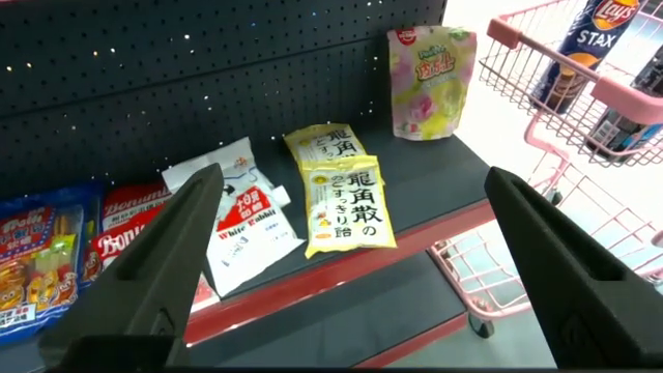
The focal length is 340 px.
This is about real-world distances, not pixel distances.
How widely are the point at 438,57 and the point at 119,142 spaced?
560mm

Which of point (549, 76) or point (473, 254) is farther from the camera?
point (473, 254)

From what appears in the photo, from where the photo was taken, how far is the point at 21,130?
0.48 metres

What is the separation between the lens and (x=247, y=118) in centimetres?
61.3

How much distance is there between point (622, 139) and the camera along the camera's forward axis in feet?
1.52

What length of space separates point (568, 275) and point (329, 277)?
42.6 cm

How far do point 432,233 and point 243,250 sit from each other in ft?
0.97

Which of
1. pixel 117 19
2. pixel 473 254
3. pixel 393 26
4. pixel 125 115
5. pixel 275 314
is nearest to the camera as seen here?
pixel 117 19

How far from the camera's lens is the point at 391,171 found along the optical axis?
0.61 metres

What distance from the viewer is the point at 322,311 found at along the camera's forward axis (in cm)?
83.0

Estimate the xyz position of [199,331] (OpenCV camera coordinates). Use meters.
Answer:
(-0.173, 0.177, 0.443)

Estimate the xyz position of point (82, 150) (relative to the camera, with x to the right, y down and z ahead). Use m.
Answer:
(-0.392, -0.070, 0.528)

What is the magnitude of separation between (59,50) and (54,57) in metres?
0.01

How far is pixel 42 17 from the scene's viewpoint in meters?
0.41

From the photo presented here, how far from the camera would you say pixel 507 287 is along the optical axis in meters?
1.01

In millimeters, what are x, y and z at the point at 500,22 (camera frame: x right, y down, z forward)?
(273, -281, 547)

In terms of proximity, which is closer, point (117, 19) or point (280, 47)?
point (117, 19)

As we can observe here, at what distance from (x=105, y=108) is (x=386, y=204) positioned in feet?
1.50

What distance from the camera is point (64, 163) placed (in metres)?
0.53

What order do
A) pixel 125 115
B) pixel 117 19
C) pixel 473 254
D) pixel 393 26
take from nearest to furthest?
pixel 117 19
pixel 125 115
pixel 393 26
pixel 473 254

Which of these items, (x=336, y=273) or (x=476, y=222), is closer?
(x=336, y=273)

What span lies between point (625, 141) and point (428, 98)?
0.966 feet

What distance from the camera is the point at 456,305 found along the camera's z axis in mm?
849
